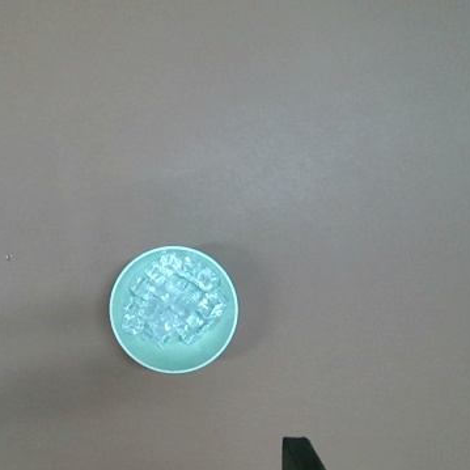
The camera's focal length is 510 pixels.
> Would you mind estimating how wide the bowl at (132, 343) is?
13.5 centimeters
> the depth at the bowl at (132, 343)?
54.9 centimeters
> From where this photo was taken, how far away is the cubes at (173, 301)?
55.4 centimeters
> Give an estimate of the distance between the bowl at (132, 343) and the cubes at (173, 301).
6.3 centimeters
